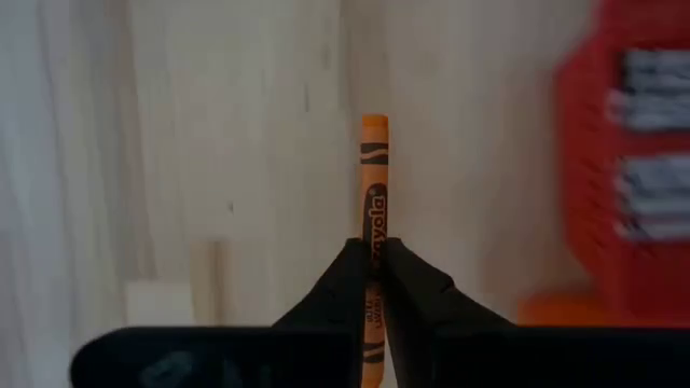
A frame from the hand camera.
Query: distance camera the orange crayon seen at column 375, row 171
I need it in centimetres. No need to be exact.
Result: 10 centimeters
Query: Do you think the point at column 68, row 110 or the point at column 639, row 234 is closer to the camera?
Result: The point at column 639, row 234
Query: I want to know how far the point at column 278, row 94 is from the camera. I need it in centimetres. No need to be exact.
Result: 17 centimeters
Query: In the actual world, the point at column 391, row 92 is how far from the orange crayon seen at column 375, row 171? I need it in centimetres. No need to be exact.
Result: 8 centimeters
